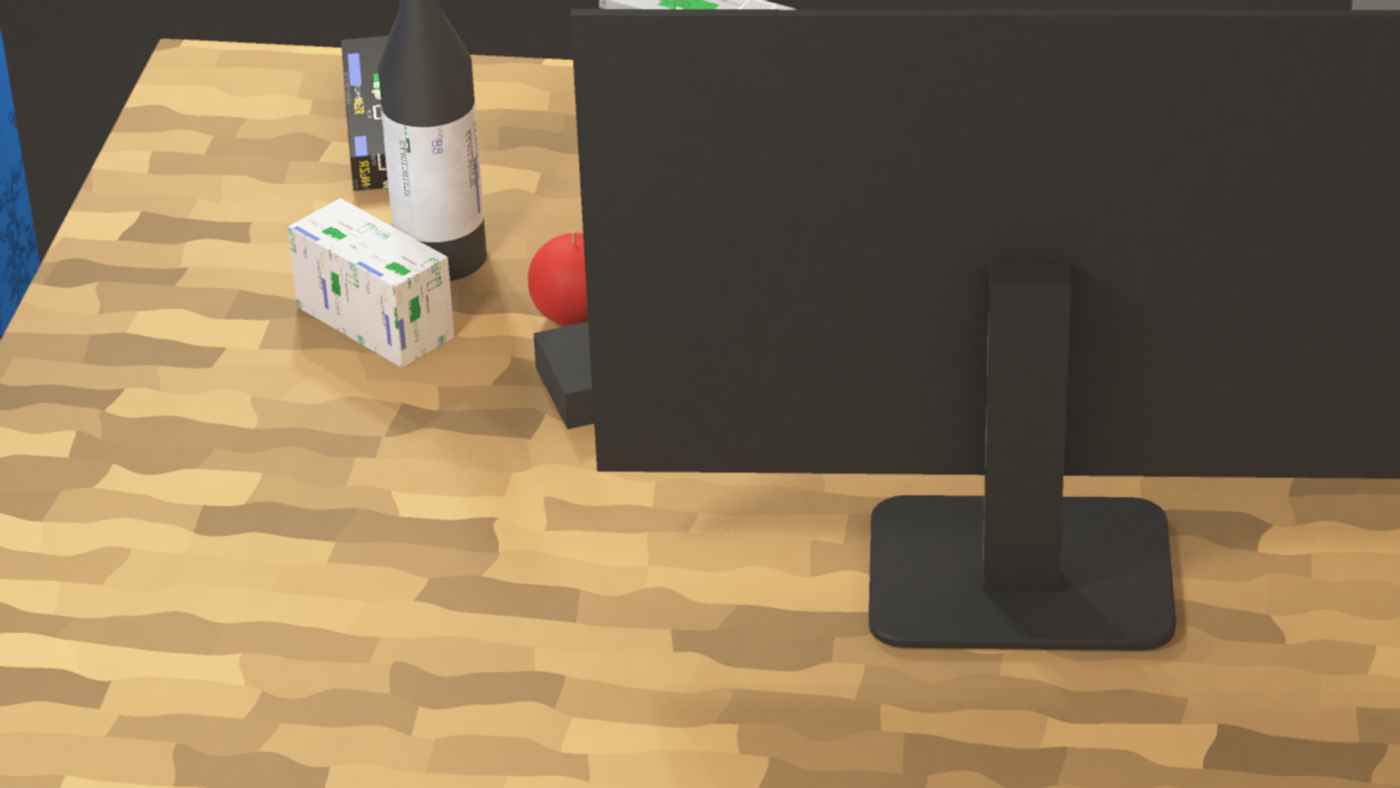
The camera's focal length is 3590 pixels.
Q: closest to cam between the box seen at (371, 282) and the monitor seen at (995, 277)?
A: The monitor.
Q: What depth would a depth sensor at the camera report for the spot at (413, 278) in centimetres?
A: 283 cm.
Q: distance camera the spot at (399, 325)
Use centimetres.
A: 284 cm.
Q: What's the distance from my viewpoint to the spot at (622, 208) in centimetres?
A: 245 cm.
Q: Work out how far the spot at (867, 214) is from the camera's viewpoint. Use centimetres.
A: 244 cm.
Q: How far does the spot at (630, 439) lie from the point of view of this shot in centimetres?
A: 257 cm.
